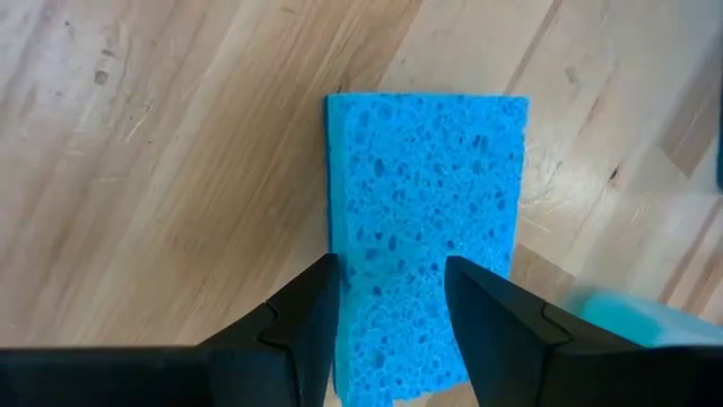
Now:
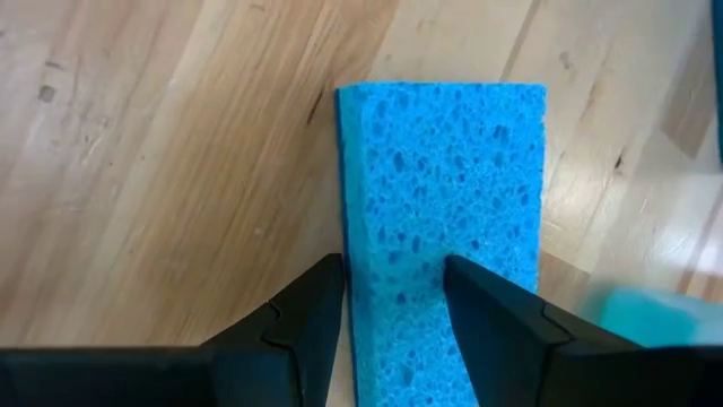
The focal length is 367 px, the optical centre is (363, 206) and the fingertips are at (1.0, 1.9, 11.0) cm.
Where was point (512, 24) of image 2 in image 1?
[522, 38]
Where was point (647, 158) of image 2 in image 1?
[643, 173]
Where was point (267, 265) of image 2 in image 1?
[278, 240]
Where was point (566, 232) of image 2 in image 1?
[556, 235]
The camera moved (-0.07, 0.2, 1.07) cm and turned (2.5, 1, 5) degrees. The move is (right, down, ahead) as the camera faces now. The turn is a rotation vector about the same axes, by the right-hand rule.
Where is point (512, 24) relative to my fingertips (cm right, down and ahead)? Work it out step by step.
In image 1: (522, 38)
Lens distortion: small
With the camera's turn undone = (522, 38) rotated by (-2.5, -1, -5) degrees = (497, 46)
Parallax in y = 46 - 24 = 22 px
Pixels from centre = 46 - 206 = -160 px
Depth = (focal length * move down - pixels from centre * move ahead) / parallax = (367 * 0.2 - (-160) * 1.07) / 22 = (73.4 - (-171.2)) / 22 = 244.6 / 22 = 11.1 cm
Right of the camera = (x - centre x) * depth / focal length = (512 - 363) * 11.1 / 367 = 4.5 cm
Down from the camera = (y - centre y) * depth / focal length = (24 - 206) * 11.1 / 367 = -5.5 cm
From the fingertips = (right, down, depth) - fingertips = (4.5, -5.5, 11.1) - (1.0, 1.9, 11.0) = (3.5, -7.4, 0.1) cm
Between the fingers? no
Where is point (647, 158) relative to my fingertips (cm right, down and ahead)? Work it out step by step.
In image 1: (643, 173)
Lens distortion: small, but the parallax is too slight for a reliable depth
Depth by eye ~ 15.6 cm
Right of the camera = (x - centre x) * depth / focal length = (647 - 363) * 15.6 / 367 = 12.1 cm
Down from the camera = (y - centre y) * depth / focal length = (158 - 206) * 15.6 / 367 = -2.0 cm
From the fingertips = (right, down, depth) - fingertips = (12.1, -2.0, 15.6) - (1.0, 1.9, 11.0) = (11.1, -3.9, 4.6) cm
Between the fingers? no
